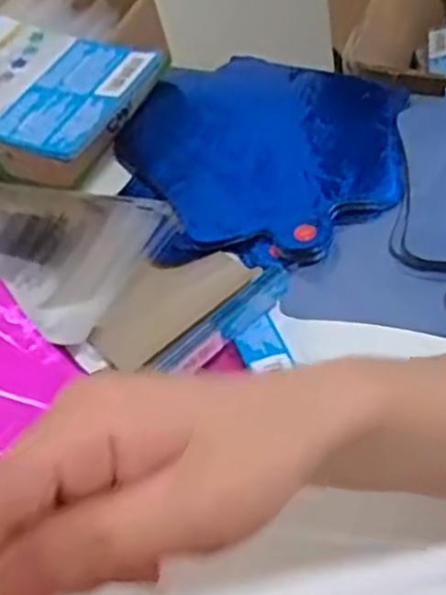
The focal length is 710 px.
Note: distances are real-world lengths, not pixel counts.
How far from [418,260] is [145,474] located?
14.23 inches

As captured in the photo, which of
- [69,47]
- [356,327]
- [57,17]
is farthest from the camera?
[57,17]

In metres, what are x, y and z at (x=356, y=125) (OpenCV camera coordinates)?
(0.111, -0.139, 0.607)

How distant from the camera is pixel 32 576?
16.7cm

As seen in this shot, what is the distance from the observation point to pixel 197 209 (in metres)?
0.566

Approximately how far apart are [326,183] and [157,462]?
413 millimetres

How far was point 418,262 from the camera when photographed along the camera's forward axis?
49.7 centimetres

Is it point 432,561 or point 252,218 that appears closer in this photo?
point 432,561

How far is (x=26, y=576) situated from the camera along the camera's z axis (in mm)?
167

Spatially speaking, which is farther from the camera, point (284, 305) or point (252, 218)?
point (252, 218)

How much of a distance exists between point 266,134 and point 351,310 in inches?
7.65

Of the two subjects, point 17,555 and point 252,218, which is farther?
point 252,218

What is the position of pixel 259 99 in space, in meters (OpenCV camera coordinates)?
(0.034, -0.167, 0.650)

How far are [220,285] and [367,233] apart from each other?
11.4 centimetres

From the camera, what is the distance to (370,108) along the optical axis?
0.624 metres

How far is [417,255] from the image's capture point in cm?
50.0

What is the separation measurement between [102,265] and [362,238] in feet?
0.636

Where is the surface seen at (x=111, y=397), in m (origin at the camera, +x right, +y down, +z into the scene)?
(-0.028, 0.026, 0.185)

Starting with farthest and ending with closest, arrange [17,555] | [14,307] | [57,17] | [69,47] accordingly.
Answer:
[57,17] > [69,47] > [14,307] > [17,555]

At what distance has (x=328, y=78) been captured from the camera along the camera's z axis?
2.175ft

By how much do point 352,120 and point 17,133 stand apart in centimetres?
26.3

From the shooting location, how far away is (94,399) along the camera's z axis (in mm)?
184

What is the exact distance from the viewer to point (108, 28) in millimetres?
694
